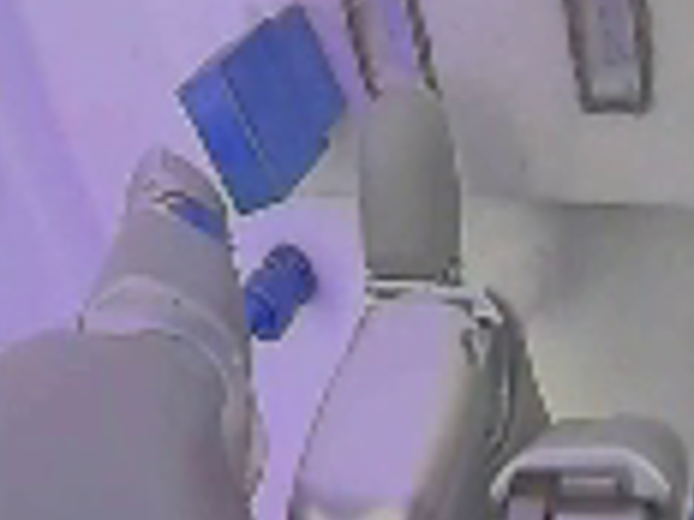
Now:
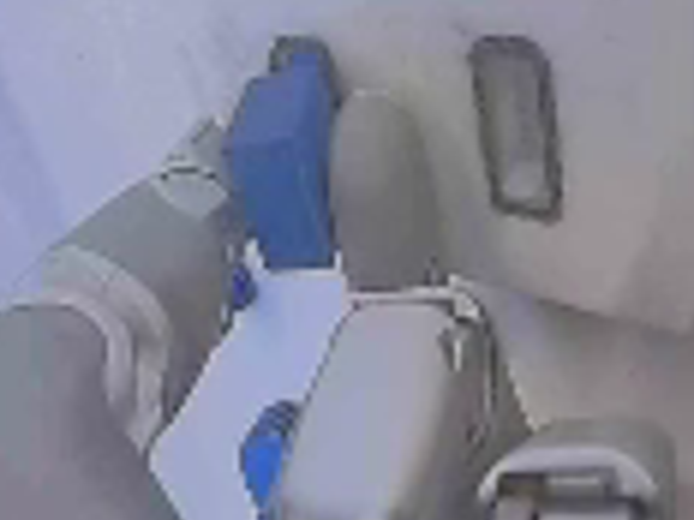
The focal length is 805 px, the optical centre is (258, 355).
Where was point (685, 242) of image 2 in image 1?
out of view
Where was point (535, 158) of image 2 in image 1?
[624, 46]
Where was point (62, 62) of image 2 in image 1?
[117, 64]
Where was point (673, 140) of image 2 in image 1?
out of view
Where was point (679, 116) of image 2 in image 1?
out of view
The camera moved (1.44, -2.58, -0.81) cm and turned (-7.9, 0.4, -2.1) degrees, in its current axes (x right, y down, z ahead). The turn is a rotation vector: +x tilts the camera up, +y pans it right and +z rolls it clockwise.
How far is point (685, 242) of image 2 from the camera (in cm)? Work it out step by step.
Same point in image 1: out of view, so can't triangulate
Depth ≈ 10.1 cm
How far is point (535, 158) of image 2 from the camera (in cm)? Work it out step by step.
Same point in image 1: (624, 46)
Lens distortion: too large to triangulate
Depth ≈ 10.9 cm
